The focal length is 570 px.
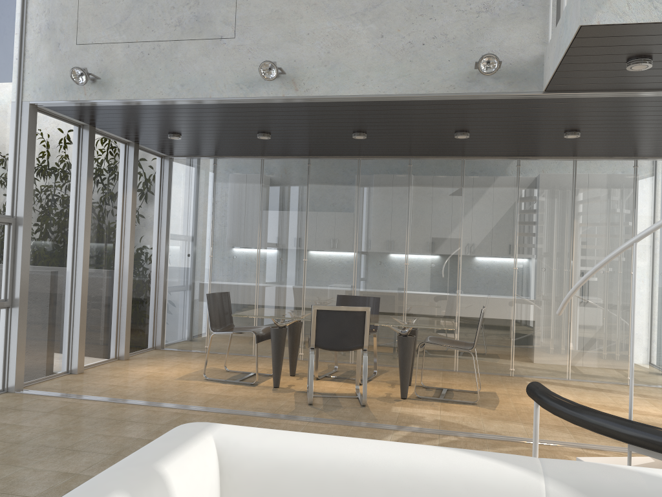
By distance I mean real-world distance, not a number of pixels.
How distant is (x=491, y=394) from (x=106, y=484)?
5086 millimetres

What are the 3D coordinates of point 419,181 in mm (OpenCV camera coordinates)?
(1126, -854, 7314)

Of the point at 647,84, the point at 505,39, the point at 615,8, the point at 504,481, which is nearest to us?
the point at 504,481

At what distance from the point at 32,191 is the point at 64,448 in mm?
2650

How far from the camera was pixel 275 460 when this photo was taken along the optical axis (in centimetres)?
192

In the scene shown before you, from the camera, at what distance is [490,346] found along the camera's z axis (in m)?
7.10

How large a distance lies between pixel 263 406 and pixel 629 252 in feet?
15.3

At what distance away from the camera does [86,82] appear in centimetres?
503

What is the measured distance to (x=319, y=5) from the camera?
4.80 m

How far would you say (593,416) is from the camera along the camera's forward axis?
2.58m

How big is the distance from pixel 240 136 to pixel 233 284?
219 centimetres

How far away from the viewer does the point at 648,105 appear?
4.66 m

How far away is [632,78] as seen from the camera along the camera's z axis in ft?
13.2

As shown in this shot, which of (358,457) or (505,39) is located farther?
(505,39)

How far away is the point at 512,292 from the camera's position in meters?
7.04

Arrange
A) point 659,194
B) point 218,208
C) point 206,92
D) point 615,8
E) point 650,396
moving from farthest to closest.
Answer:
point 218,208, point 659,194, point 650,396, point 206,92, point 615,8

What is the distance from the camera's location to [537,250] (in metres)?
7.02

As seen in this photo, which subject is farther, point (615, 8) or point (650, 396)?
point (650, 396)

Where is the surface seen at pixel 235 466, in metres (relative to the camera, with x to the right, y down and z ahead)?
(-0.32, 0.74, 1.93)

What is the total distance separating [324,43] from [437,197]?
3.06 metres

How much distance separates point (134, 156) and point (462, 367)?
16.0 feet

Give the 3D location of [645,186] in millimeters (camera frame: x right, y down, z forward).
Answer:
(3721, -730, 6782)

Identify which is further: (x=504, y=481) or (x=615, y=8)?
(x=615, y=8)
